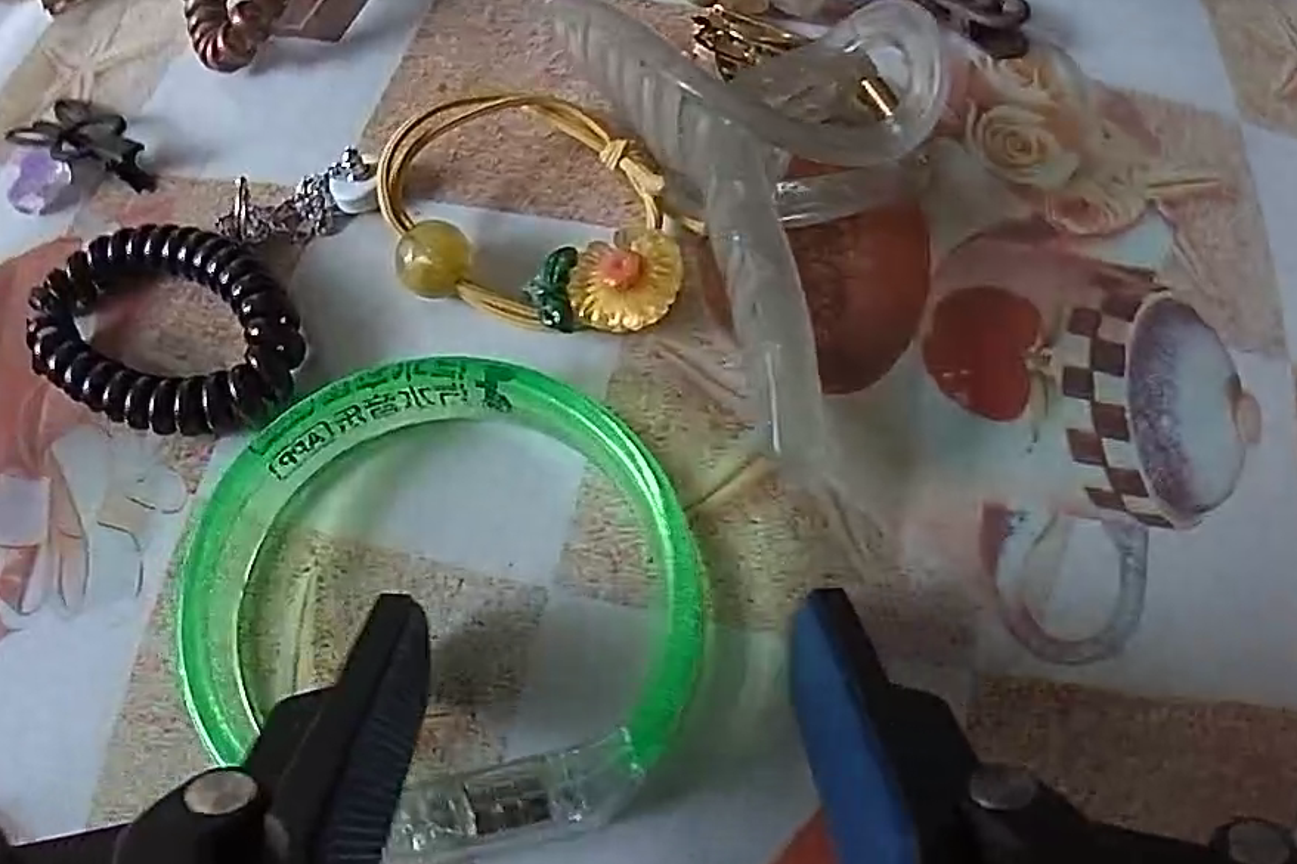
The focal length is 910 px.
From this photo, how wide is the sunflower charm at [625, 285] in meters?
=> The sunflower charm at [625, 285]: about 0.019 m.
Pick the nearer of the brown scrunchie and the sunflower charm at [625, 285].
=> I'd say the sunflower charm.
